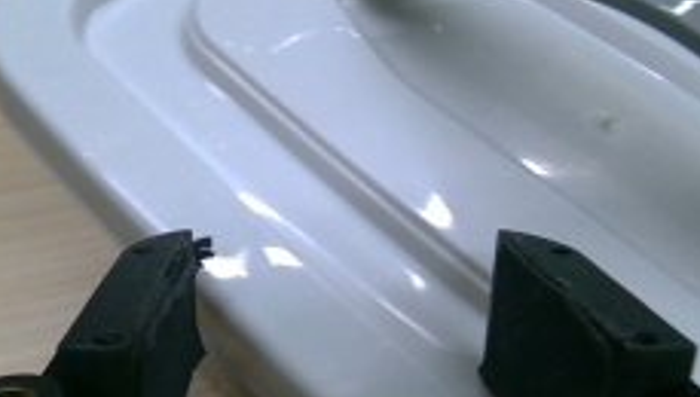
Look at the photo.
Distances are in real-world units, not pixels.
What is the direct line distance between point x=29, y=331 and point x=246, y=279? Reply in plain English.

The actual distance between point x=29, y=331 and point x=246, y=279 is close to 6.3 in.

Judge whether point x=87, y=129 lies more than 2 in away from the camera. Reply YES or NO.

YES

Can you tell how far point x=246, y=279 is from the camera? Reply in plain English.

The estimated depth of point x=246, y=279 from the camera is 4.1 in.

